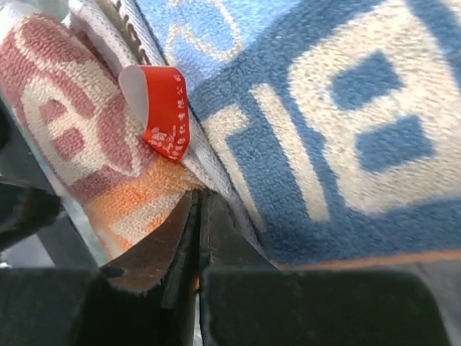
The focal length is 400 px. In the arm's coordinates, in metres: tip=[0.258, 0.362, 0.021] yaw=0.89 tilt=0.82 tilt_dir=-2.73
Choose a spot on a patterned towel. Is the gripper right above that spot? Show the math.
Patterned towel: pixel (60, 89)
Spot straight below the gripper: (217, 189)
Offset right in the image ≈ -0.039 m
Offset up in the image ≈ 0.042 m
Image right, in the arm's axes = (cos(yaw), sin(yaw)) = (cos(0.89), sin(0.89)) = (0.629, 0.777)
Image up, in the arm's axes = (-sin(yaw), cos(yaw)) = (-0.777, 0.629)
Move = offset right × image right + offset up × image up = -0.039 × (0.629, 0.777) + 0.042 × (-0.777, 0.629) = (-0.057, -0.004) m
Target = tip + move = (0.258, 0.362) + (-0.057, -0.004) = (0.201, 0.358) m
Length of the move = √((-0.057)² + (-0.004)²) = 0.057 m
Lined up (within 0.02 m)? 0.057 ≥ 0.02, so no
